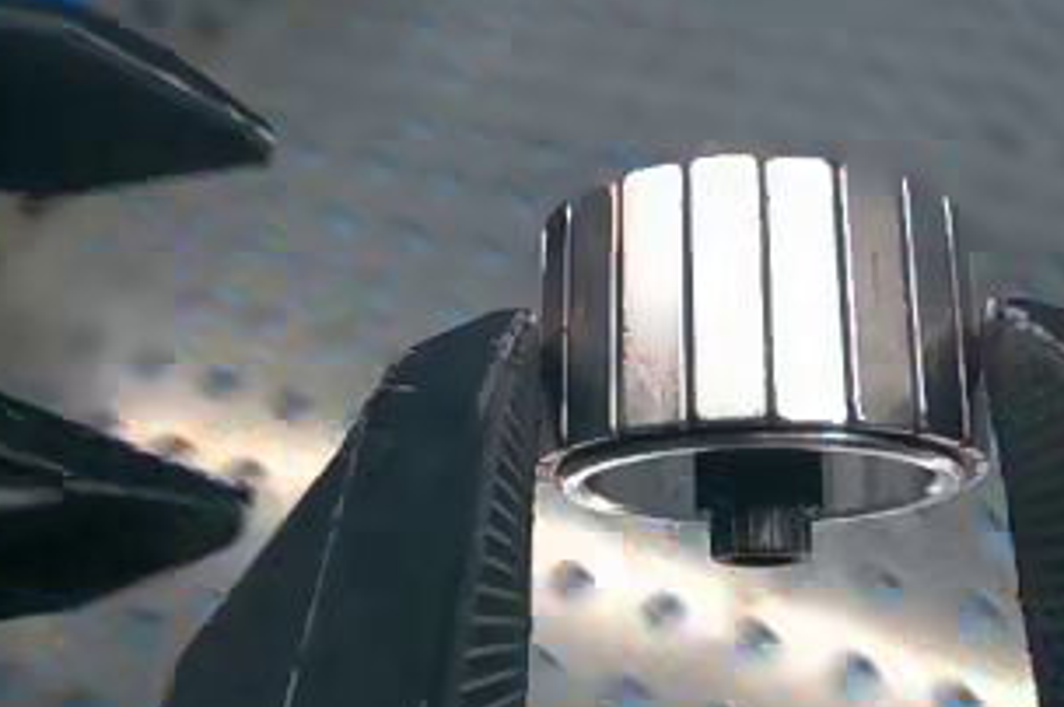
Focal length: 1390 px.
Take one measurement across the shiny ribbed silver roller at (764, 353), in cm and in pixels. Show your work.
True size: about 3.1 cm
Endpoints: (764, 159), (764, 561)
Size in pixels = 561 - 159 = 402 px
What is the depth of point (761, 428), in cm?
9.4
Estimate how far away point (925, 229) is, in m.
0.105
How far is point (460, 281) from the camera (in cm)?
27.2
